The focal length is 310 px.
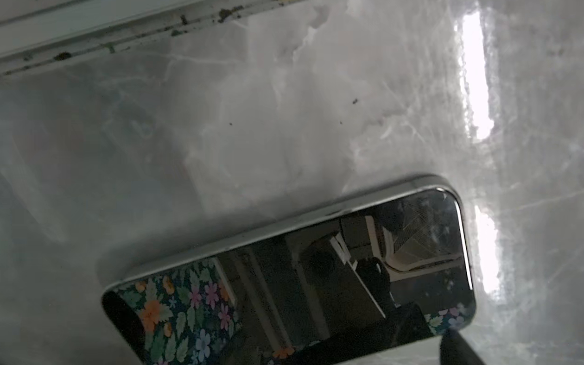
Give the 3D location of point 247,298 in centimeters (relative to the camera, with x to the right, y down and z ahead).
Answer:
(-1.6, 4.4, 13.3)

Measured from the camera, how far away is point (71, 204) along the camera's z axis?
0.138 m

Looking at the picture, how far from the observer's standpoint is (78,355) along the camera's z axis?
0.171 meters

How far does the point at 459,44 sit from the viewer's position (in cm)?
9.5

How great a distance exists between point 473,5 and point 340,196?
77 mm

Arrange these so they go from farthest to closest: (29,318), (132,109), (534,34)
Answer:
(29,318)
(132,109)
(534,34)

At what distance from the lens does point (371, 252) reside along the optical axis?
0.390 ft

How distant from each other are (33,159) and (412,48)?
0.467 ft

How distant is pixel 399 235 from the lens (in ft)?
0.378

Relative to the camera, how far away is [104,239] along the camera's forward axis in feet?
0.469

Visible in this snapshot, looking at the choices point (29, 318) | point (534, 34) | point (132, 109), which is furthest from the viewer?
point (29, 318)

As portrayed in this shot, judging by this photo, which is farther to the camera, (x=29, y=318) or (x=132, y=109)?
(x=29, y=318)

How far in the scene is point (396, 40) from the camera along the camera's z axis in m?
0.098

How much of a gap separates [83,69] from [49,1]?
0.227 feet

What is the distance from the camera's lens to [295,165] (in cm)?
12.0

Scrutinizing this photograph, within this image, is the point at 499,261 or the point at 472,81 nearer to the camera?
the point at 472,81

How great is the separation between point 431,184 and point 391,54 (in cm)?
4.5

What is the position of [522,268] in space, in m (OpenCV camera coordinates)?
(0.102, 0.036, 0.125)

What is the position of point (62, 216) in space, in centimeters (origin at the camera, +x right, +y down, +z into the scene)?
(-8.9, 1.2, 14.1)

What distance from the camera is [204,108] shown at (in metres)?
0.116

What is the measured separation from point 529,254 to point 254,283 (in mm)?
117

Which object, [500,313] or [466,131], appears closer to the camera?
[466,131]

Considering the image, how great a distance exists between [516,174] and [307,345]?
11.0 cm
